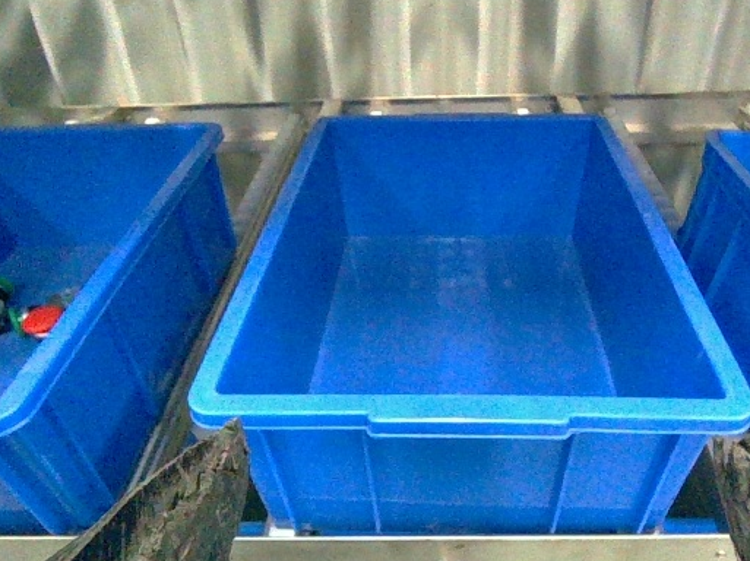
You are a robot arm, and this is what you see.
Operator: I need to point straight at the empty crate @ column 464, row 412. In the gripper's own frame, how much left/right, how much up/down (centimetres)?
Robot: 0.9 centimetres to the right and 14.9 centimetres down
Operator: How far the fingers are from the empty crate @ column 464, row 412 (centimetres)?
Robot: 24.7 centimetres
